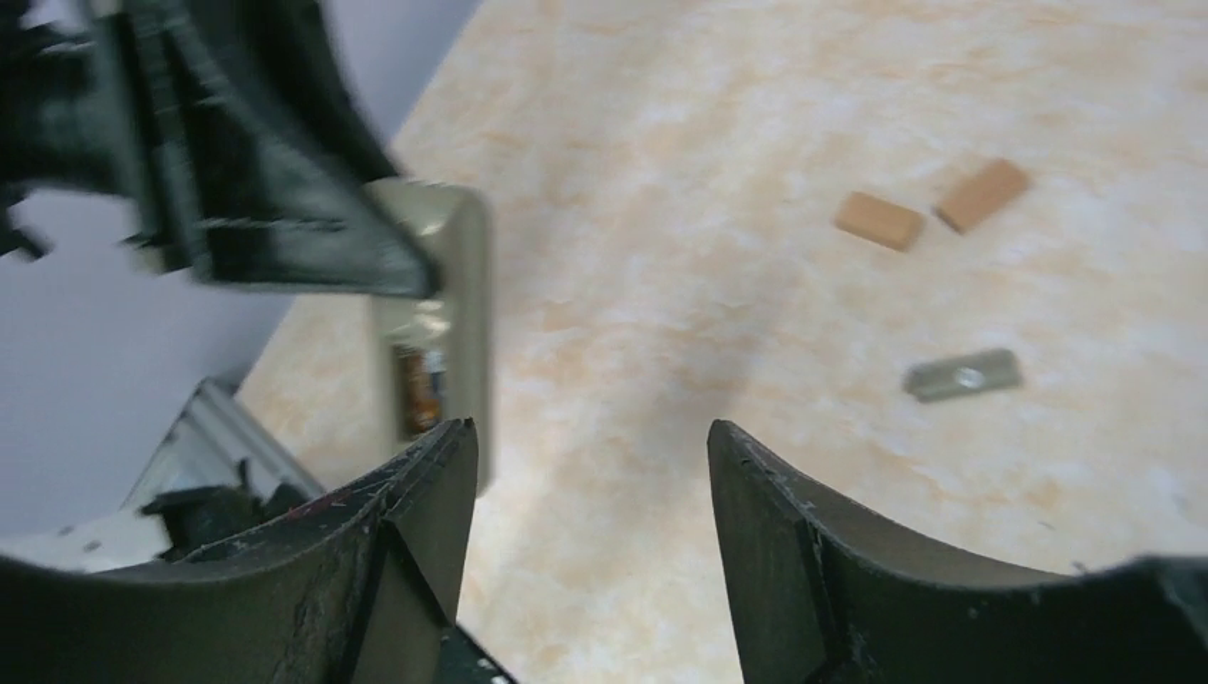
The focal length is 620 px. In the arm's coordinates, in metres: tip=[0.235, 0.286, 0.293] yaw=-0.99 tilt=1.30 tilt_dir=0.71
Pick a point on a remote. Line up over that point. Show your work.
Remote: at (455, 305)
Going straight down, the gripper lands at: (783, 540)
Offset right in the image: about -0.066 m
Offset up in the image: about 0.060 m
Image right, in the arm's axes = (cos(yaw), sin(yaw)) = (cos(-0.99), sin(-0.99)) = (0.549, -0.836)
Image up, in the arm's axes = (-sin(yaw), cos(yaw)) = (0.836, 0.549)
Move = offset right * image right + offset up * image up = -0.066 * (0.549, -0.836) + 0.060 * (0.836, 0.549) = (0.014, 0.088) m
New position = tip + move = (0.235, 0.286) + (0.014, 0.088) = (0.249, 0.374) m
Length of the move = sqrt(0.014^2 + 0.088^2) = 0.089 m
Lined up before moving (within 0.02 m)? 0.089 >= 0.02, so no
